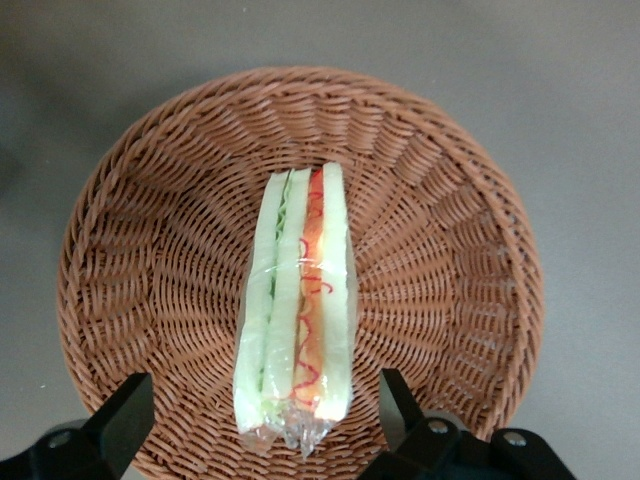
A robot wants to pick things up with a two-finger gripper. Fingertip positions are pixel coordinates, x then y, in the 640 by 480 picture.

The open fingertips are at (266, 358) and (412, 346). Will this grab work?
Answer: No

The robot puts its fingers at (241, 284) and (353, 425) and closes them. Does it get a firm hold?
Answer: No

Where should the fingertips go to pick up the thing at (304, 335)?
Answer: [[220, 340], [370, 322]]

